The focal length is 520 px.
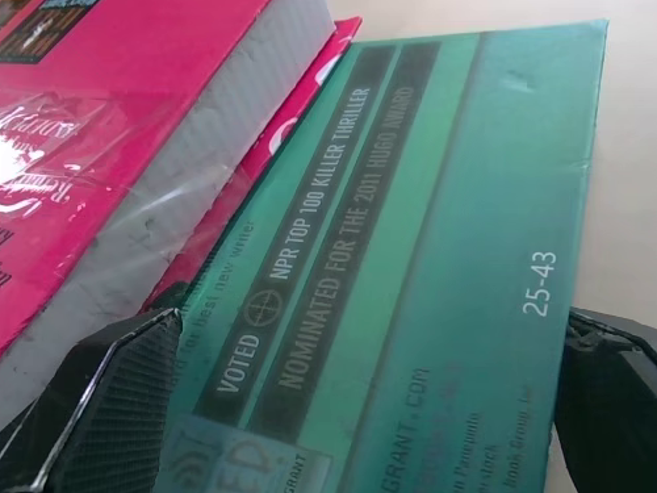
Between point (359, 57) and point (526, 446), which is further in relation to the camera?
point (359, 57)

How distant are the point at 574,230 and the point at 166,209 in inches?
3.47

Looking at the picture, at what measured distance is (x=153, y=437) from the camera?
0.292 feet

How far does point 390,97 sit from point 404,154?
22 mm

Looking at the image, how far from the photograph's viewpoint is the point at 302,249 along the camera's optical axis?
122 mm

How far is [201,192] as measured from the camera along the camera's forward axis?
0.430ft

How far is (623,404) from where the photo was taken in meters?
0.071

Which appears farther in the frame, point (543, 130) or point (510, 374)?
point (543, 130)

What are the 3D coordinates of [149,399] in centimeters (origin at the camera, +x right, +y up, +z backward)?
(-3.1, -2.6, -8.7)

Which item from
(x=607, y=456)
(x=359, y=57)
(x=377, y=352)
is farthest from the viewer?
(x=359, y=57)

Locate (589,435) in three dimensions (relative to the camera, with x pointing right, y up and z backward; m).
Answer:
(0.040, -0.029, -0.079)

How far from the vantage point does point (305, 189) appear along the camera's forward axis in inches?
5.25

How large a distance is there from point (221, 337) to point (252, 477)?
0.032 m

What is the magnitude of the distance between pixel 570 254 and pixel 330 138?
0.229 feet

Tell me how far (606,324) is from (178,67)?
11.2cm

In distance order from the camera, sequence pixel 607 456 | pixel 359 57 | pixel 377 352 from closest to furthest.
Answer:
pixel 607 456 < pixel 377 352 < pixel 359 57

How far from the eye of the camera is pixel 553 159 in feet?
0.379

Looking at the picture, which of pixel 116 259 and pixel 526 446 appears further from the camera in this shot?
pixel 116 259

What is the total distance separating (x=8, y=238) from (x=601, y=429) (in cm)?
11.8

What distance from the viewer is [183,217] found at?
0.417ft

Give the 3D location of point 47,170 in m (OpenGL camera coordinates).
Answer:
(-0.068, 0.018, -0.123)

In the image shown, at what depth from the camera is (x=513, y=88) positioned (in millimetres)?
134

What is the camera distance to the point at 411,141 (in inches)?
5.26
